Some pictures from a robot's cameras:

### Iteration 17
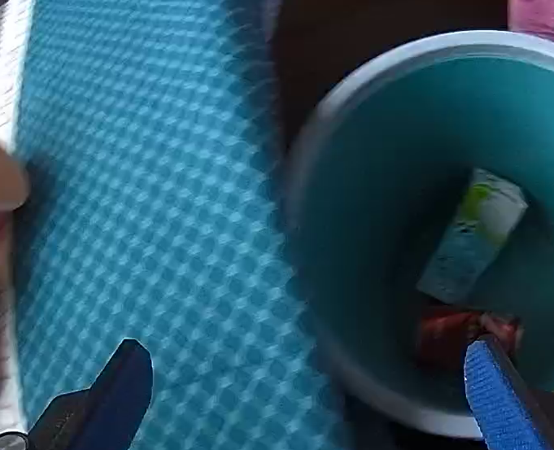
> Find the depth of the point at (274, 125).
about 0.263m
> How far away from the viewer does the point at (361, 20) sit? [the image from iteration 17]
about 0.905m

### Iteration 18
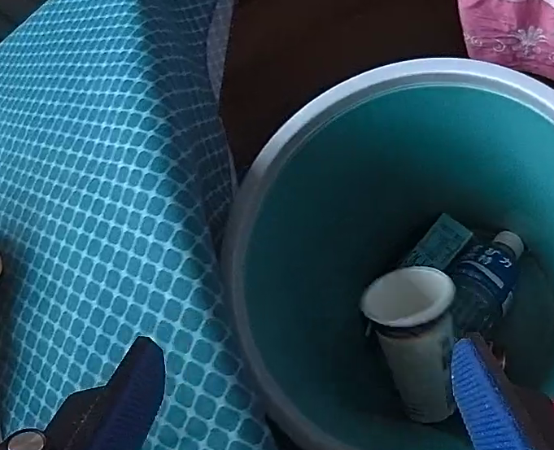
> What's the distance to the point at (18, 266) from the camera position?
about 0.306m
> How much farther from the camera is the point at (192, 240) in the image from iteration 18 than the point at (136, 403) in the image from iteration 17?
0.141m
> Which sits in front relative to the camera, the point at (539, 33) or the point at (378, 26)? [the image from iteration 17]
the point at (539, 33)

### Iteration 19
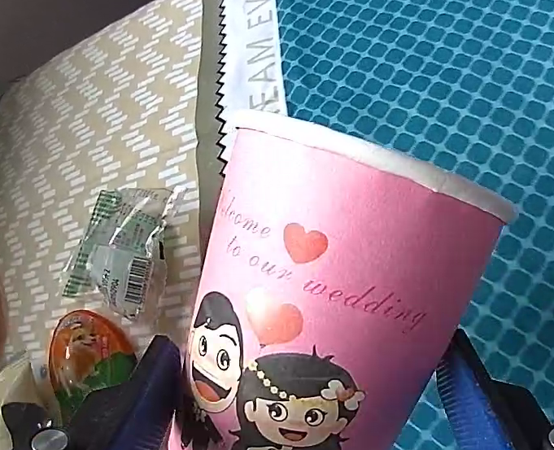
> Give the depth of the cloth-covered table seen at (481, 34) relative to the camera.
about 0.242m

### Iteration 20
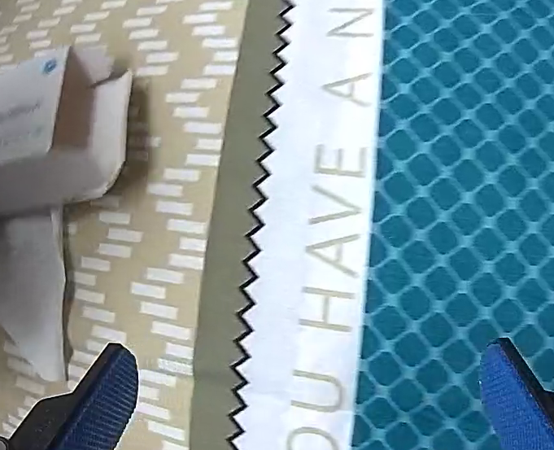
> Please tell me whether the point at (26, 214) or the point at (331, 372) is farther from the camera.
the point at (26, 214)
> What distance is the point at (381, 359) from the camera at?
about 0.168m
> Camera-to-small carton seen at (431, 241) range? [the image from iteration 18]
about 0.436m
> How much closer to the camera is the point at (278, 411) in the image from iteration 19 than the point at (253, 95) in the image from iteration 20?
0.108m
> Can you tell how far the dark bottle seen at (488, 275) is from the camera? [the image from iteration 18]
about 0.383m
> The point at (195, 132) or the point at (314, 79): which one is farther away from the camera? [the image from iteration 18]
the point at (314, 79)
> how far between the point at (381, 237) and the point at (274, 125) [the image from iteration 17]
about 0.181m
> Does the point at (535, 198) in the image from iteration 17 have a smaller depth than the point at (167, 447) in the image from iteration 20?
no
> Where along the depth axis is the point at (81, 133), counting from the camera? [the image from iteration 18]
about 0.317m
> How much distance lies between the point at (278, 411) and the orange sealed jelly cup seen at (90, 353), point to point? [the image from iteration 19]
about 0.189m
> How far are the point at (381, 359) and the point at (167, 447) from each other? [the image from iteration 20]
about 0.091m
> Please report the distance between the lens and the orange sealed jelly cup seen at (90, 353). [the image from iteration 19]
about 0.249m
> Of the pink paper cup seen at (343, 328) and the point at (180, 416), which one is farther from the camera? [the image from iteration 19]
the point at (180, 416)
